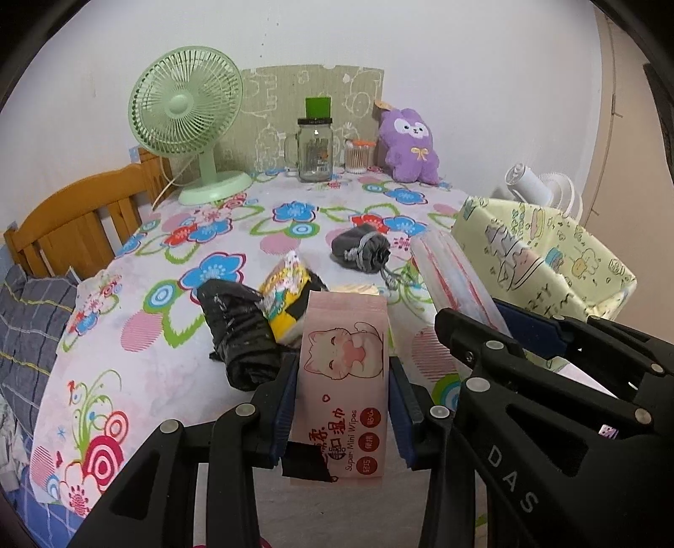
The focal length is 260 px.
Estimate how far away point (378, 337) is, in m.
0.114
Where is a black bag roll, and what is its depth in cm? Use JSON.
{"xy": [239, 333], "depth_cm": 17.8}
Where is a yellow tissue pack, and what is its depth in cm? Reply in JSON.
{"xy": [287, 294], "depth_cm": 19.8}
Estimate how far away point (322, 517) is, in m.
0.110
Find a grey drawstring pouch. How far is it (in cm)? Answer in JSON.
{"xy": [357, 252], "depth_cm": 26.1}
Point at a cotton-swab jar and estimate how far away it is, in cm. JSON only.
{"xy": [359, 155], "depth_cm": 54.4}
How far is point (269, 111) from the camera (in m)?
0.500
